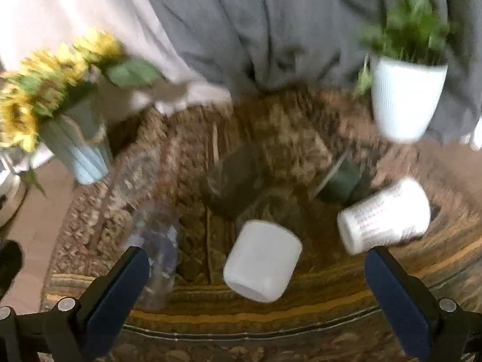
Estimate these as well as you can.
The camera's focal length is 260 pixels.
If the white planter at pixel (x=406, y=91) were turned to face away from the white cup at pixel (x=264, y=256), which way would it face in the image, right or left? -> right
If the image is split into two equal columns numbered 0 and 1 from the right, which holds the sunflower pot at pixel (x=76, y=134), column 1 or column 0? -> column 1
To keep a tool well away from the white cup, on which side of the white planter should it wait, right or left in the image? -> right
